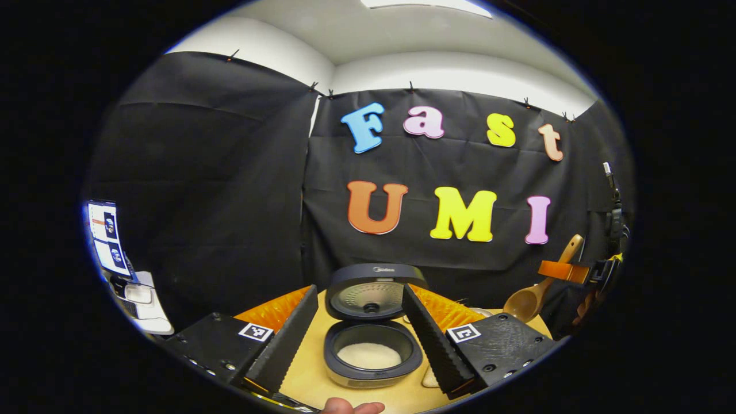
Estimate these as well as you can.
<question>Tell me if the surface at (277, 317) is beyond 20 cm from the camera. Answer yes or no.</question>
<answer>no</answer>
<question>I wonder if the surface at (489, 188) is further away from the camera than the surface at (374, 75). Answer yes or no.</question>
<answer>no</answer>
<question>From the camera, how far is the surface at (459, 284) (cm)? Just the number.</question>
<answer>78.3</answer>
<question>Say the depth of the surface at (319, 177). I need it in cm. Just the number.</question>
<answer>101.9</answer>
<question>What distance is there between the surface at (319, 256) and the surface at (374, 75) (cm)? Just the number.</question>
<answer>160.4</answer>
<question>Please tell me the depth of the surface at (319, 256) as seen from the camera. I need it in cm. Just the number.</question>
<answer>101.7</answer>
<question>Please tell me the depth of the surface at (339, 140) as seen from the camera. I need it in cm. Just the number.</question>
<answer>101.8</answer>
